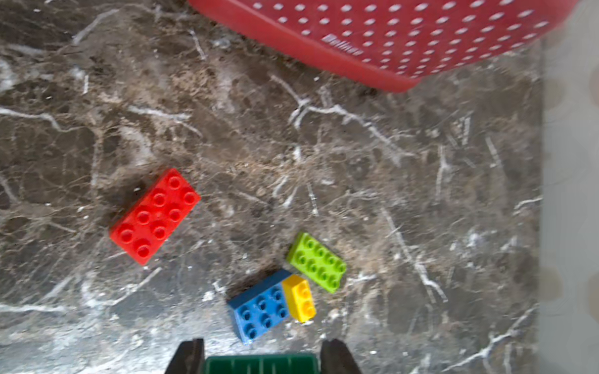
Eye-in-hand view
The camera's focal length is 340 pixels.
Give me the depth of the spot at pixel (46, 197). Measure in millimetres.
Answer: 216 mm
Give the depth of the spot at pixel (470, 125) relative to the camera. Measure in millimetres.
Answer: 518 mm
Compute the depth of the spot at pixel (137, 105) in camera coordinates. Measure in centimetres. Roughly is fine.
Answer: 25 cm
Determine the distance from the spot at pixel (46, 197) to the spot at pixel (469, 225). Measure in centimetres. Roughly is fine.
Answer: 52 cm
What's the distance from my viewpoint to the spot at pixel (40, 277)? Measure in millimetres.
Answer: 216 mm
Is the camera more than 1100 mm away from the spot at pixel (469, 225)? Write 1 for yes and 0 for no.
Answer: 0
